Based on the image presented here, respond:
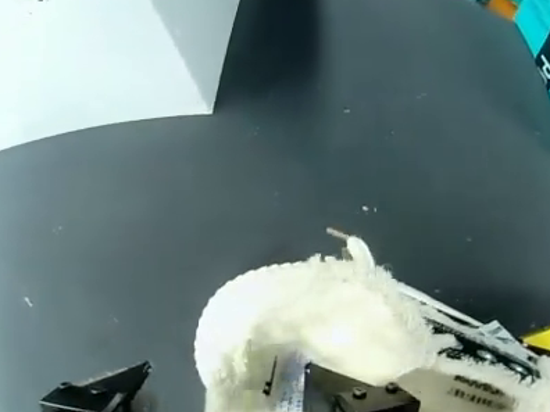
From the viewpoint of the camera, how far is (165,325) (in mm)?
169

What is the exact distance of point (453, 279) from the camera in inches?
6.91

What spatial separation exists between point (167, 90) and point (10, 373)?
288 mm

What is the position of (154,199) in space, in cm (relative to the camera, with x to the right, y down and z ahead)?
(-8.3, -0.7, 19.5)

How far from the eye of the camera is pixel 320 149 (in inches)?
7.98

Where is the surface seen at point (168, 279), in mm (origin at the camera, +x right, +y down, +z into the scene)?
(-69, 47, 178)

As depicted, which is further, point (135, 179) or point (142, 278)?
point (135, 179)

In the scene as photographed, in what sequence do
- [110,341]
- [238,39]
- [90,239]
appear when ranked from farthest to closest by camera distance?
1. [238,39]
2. [90,239]
3. [110,341]

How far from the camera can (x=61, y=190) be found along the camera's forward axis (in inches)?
7.93

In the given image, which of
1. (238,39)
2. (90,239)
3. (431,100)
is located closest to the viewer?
(90,239)

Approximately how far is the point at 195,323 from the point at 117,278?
2.60 inches

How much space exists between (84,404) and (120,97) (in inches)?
7.97

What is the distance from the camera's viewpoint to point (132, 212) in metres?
0.193

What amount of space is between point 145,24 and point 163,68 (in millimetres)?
40

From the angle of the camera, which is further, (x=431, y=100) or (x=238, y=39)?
(x=238, y=39)

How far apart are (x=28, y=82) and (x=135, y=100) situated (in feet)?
0.289

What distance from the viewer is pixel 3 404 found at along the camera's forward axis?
0.468 feet

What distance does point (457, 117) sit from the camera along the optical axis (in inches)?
8.36

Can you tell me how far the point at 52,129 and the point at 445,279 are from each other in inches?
13.94

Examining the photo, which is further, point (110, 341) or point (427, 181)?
point (427, 181)

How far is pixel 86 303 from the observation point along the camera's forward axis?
0.570ft

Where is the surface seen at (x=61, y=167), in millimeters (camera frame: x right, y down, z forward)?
(-183, -44, 208)

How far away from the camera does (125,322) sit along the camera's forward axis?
6.69 inches
